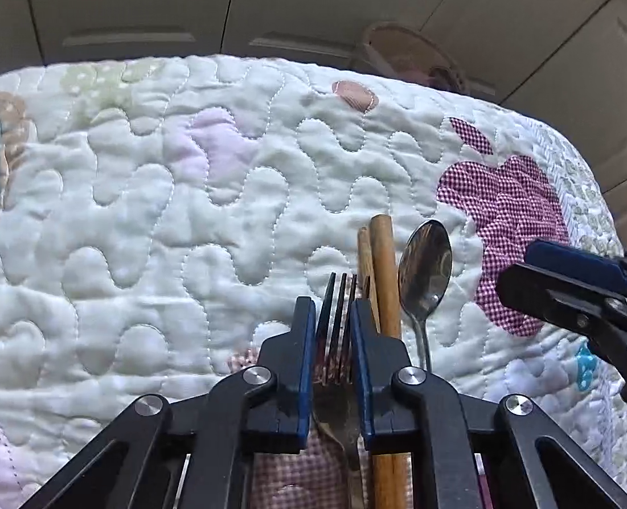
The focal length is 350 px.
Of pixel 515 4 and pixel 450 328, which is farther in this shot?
pixel 515 4

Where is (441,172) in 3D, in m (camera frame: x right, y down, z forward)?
(0.070, -0.044, 0.179)

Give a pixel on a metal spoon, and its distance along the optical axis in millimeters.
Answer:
(425,270), 144 millimeters

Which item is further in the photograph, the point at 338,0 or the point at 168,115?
the point at 338,0

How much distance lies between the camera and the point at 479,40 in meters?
0.73

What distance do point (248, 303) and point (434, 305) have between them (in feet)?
0.27

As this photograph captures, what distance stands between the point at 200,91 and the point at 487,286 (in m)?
0.17

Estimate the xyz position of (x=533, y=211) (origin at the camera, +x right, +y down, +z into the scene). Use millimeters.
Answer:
(144, -26, 198)

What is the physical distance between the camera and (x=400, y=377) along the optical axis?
3.17 inches

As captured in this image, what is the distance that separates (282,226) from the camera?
0.457ft

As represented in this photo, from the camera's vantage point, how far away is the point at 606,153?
67.8cm

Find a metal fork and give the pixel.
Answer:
[338,327]

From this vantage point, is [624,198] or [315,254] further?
[624,198]

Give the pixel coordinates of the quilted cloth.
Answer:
(164, 208)

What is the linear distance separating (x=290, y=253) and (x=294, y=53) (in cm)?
76.9

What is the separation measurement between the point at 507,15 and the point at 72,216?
3.207 ft

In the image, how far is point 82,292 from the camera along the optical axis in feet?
0.35

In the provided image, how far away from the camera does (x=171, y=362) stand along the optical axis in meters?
0.11

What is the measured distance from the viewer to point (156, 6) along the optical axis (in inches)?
21.13

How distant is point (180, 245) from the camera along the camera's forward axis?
0.12 metres
